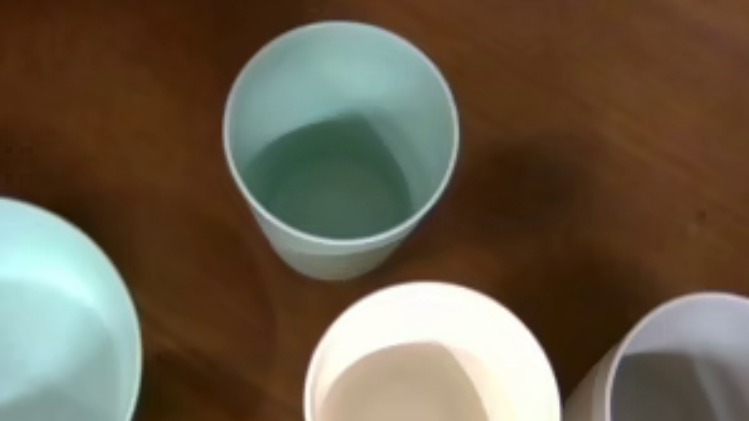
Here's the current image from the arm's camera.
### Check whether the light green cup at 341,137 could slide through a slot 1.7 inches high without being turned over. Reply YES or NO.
NO.

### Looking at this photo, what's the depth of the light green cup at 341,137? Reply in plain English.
Its depth is about 13.2 inches.

